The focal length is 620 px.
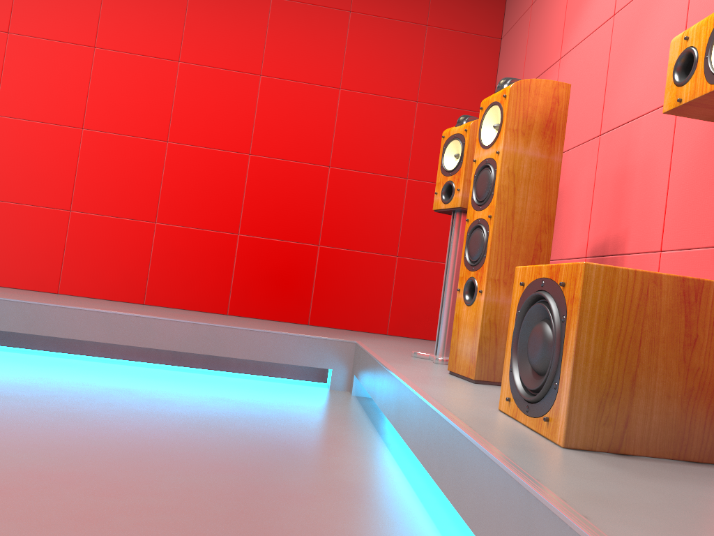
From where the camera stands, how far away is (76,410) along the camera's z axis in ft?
6.54

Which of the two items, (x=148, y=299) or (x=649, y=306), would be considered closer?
(x=649, y=306)

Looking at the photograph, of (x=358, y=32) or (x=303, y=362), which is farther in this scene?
(x=358, y=32)

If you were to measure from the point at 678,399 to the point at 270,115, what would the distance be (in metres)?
3.12

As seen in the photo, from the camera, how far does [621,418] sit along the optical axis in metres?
1.19

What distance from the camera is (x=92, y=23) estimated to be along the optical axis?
3736mm

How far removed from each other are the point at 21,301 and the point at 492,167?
7.34 ft

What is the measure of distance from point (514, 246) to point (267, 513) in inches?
46.3

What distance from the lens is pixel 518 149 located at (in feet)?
6.72

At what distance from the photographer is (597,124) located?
253 centimetres

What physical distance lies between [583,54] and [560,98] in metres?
0.84

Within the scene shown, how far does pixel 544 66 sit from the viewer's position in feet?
10.5

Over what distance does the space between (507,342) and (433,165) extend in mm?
2573

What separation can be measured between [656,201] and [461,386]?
908 millimetres

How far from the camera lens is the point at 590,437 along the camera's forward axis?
1.19 m

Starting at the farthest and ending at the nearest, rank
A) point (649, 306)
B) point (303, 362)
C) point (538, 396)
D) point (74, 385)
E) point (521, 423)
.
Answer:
point (303, 362) > point (74, 385) > point (521, 423) > point (538, 396) > point (649, 306)

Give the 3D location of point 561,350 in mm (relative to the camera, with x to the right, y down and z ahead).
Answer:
(409, 164, 1236)

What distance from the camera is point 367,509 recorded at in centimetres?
143

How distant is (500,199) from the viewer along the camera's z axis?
2030 millimetres

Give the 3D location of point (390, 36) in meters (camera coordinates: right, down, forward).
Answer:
(0.22, -1.48, 3.95)

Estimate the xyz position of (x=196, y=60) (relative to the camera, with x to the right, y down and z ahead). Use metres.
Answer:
(-0.98, -1.28, 3.80)

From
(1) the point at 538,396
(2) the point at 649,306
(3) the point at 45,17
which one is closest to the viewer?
(2) the point at 649,306

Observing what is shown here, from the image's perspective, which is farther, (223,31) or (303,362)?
(223,31)
